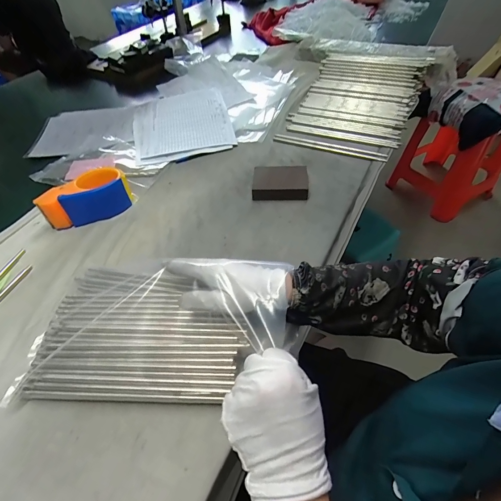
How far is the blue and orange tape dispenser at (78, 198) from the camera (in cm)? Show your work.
Opposite edges: (45, 218), (128, 182)
Real span ≈ 15.7 cm
Span in pixels = √((128 - 45)² + (218 - 182)²) = 90 px
Focal length ≈ 300 px
Distance from the camera = focal length · real span / span in pixels = 300 · 15.7 / 90 = 52.3 cm
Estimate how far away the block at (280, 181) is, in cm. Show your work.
Opposite edges: (252, 183), (308, 183)
Real span ≈ 10.1 cm
Span in pixels = 308 - 252 = 56 px
Distance from the camera = focal length · real span / span in pixels = 300 · 10.1 / 56 = 54.1 cm
